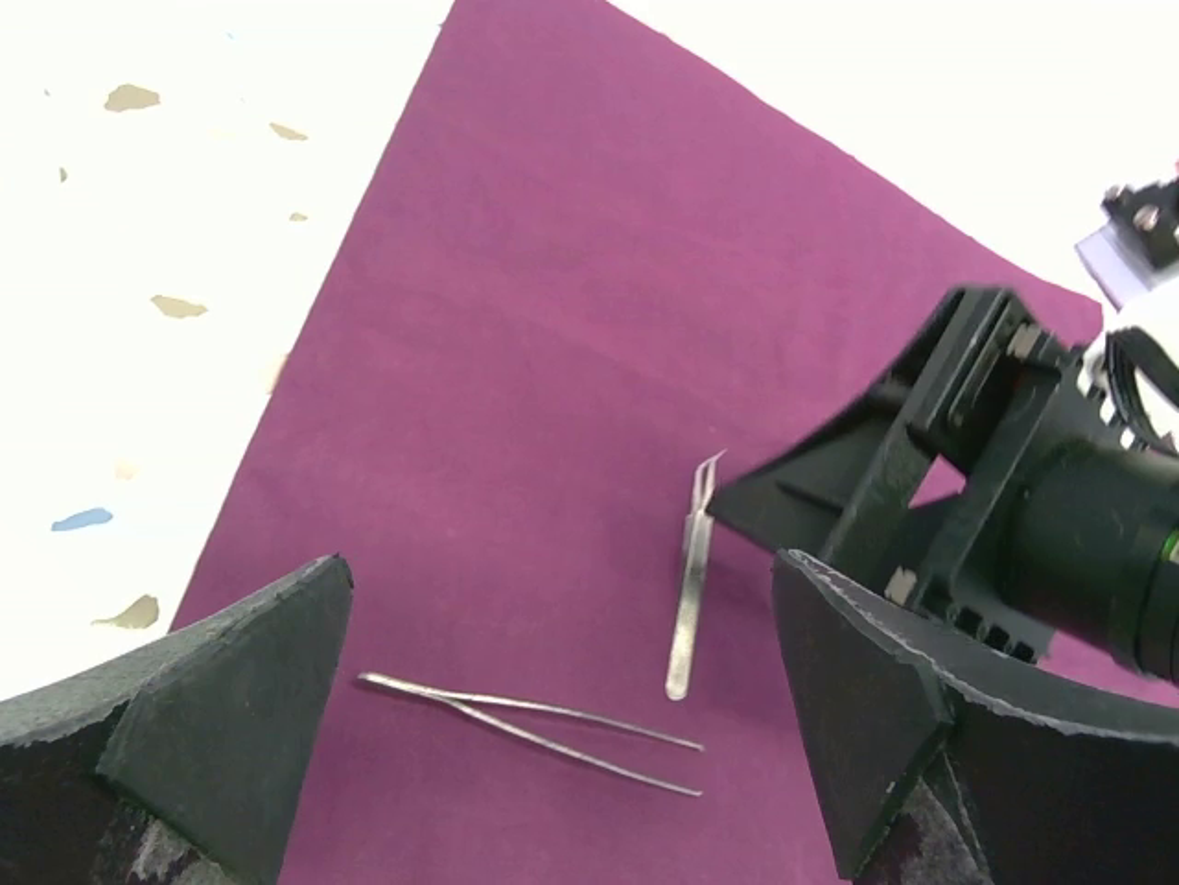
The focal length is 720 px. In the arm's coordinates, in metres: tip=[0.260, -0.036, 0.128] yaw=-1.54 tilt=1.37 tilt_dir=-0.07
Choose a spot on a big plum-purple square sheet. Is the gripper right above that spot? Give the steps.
Big plum-purple square sheet: at (612, 275)
Going straight down, the gripper lands at: (410, 675)
Offset right in the picture ≈ 0.080 m
Offset up in the picture ≈ 0.211 m
Picture right, in the arm's axes = (cos(yaw), sin(yaw)) = (cos(-1.54), sin(-1.54)) = (0.031, -1.000)
Picture up, in the arm's axes = (-sin(yaw), cos(yaw)) = (1.000, 0.031)
Move = offset right * picture right + offset up * picture up = 0.080 * (0.031, -1.000) + 0.211 * (1.000, 0.031) = (0.213, -0.073) m
New position = tip + move = (0.260, -0.036) + (0.213, -0.073) = (0.473, -0.109) m
Length of the move = sqrt(0.213^2 + (-0.073)^2) = 0.225 m
Lined up (within 0.02 m)? 0.225 >= 0.02, so no
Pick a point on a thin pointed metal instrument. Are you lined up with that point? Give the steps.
Thin pointed metal instrument: at (677, 681)
Going straight down, the gripper lands at: (410, 675)
Offset right in the picture ≈ 0.107 m
Offset up in the picture ≈ 0.008 m
Picture right, in the arm's axes = (cos(yaw), sin(yaw)) = (cos(-1.54), sin(-1.54)) = (0.031, -1.000)
Picture up, in the arm's axes = (-sin(yaw), cos(yaw)) = (1.000, 0.031)
Move = offset right * picture right + offset up * picture up = 0.107 * (0.031, -1.000) + 0.008 * (1.000, 0.031) = (0.011, -0.107) m
New position = tip + move = (0.260, -0.036) + (0.011, -0.107) = (0.271, -0.143) m
Length of the move = sqrt(0.011^2 + (-0.107)^2) = 0.108 m
Lined up (within 0.02 m)? 0.108 >= 0.02, so no
